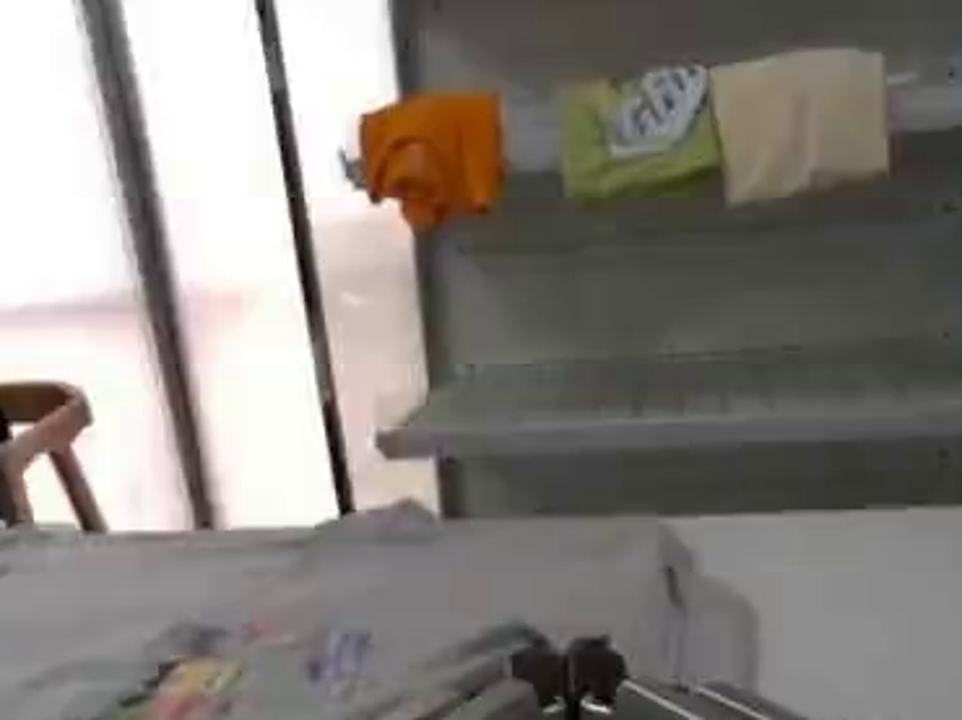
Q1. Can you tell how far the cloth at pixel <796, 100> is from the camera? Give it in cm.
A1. That's 100.5 centimeters.

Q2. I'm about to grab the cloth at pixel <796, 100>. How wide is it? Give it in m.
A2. 0.193 meters or so.

